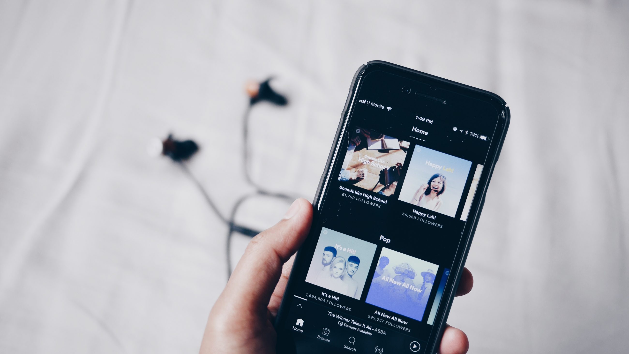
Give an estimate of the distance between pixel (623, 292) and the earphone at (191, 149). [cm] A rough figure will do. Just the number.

26

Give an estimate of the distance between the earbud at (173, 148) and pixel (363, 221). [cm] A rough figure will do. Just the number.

12

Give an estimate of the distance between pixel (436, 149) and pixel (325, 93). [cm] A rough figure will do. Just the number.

9

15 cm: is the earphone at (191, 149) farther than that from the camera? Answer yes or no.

Yes

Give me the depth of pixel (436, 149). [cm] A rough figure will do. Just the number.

18

